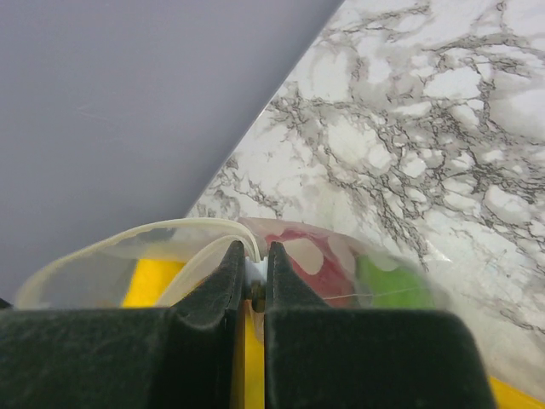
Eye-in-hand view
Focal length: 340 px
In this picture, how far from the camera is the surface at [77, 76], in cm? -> around 45.6 centimeters
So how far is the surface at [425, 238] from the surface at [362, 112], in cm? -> around 18.2 centimeters
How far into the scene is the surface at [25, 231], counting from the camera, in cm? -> around 52.1 centimeters
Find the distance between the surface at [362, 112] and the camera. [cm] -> around 41.1 centimeters
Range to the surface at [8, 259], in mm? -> around 530 millimeters
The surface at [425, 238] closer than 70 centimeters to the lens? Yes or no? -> yes
